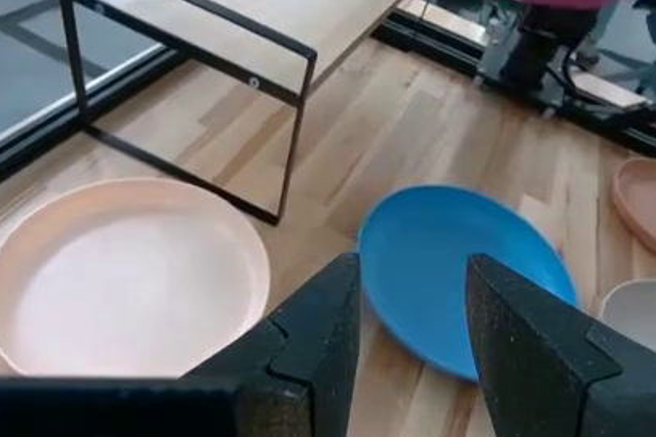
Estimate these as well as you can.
[request] one word, left or right: which side of the pale pink plate at pixel (128, 279) is the blue plate at pixel (431, 224) on in the picture?
[reply] Right.
[request] Can you tell me whether moving the gripper 10cm forward would bring its fingertips beyond the pale pink plate at pixel (128, 279)?
[reply] No.
